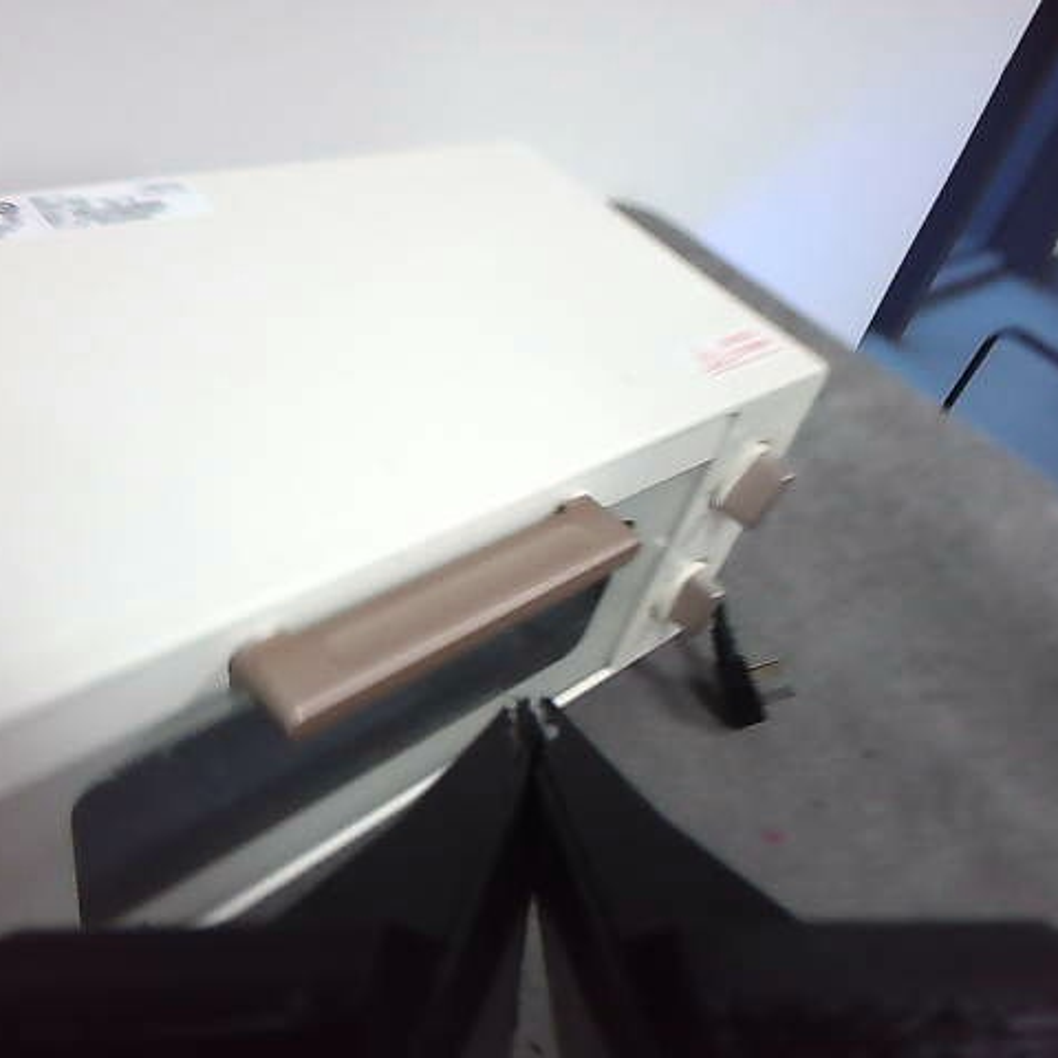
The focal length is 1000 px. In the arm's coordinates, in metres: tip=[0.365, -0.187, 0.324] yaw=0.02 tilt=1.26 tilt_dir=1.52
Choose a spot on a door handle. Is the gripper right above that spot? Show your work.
Door handle: at (439, 616)
Going straight down, the gripper lands: below the image
Gap right in the image ≈ -0.003 m
Gap up in the image ≈ 0.137 m
Image right, in the arm's axes = (cos(yaw), sin(yaw)) = (cos(0.02), sin(0.02)) = (1.000, 0.020)
Image up, in the arm's axes = (-sin(yaw), cos(yaw)) = (-0.020, 1.000)
Move = gap right · image right + gap up · image up = -0.003 · (1.000, 0.020) + 0.137 · (-0.020, 1.000) = (-0.006, 0.137) m
New position = tip + move = (0.365, -0.187) + (-0.006, 0.137) = (0.359, -0.050) m
Distance to move = √((-0.006)² + 0.137²) = 0.137 m
Lined up (within 0.02 m)? 0.137 ≥ 0.02, so no
